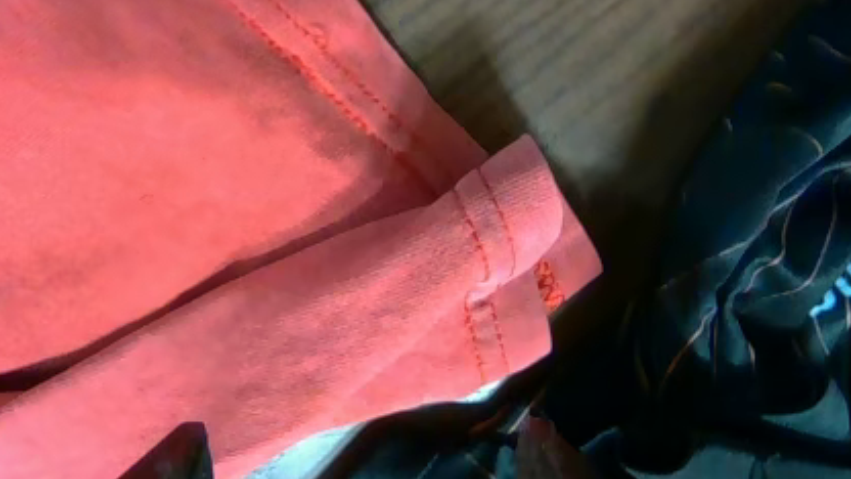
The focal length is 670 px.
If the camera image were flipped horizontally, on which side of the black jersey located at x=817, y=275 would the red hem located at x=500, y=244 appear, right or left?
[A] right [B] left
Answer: [A]
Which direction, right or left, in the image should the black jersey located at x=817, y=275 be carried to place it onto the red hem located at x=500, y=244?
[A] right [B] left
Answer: [B]
